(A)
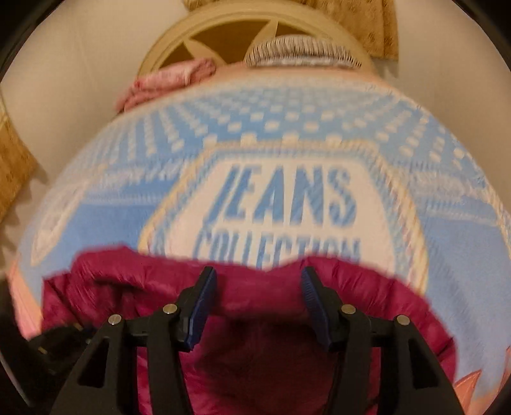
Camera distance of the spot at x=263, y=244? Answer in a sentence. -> I'd estimate 19.2 centimetres.
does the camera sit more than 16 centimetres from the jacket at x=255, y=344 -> no
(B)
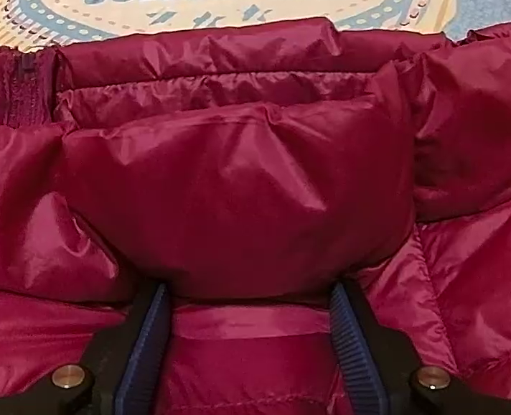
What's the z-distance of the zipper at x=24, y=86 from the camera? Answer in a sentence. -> The camera is 11.9 centimetres from the zipper at x=24, y=86.
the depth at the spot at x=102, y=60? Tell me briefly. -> 11.6 centimetres, roughly.
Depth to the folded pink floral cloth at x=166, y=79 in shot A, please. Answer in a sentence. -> I'd estimate 70.9 centimetres.
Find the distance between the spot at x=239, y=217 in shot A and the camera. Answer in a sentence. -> The depth is 21.7 centimetres.
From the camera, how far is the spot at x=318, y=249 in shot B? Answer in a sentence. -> It's 10.0 centimetres away.
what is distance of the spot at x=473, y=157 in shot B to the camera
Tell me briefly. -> 10.3 centimetres.
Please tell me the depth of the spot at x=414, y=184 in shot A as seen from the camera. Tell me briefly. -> Estimated at 20.4 centimetres.
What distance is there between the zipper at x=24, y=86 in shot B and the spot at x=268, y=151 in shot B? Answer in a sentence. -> It comes to 8.3 centimetres.
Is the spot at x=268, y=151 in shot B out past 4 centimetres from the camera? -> yes
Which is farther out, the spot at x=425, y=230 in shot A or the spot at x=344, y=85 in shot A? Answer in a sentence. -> The farther one is the spot at x=344, y=85 in shot A.
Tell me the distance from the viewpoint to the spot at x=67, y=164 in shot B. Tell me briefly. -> Depth: 9.8 centimetres.
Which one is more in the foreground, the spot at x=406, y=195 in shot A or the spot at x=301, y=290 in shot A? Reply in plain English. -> The spot at x=301, y=290 in shot A, by the look of it.
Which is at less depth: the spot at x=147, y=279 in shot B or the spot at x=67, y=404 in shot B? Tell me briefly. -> Looks like the spot at x=67, y=404 in shot B.
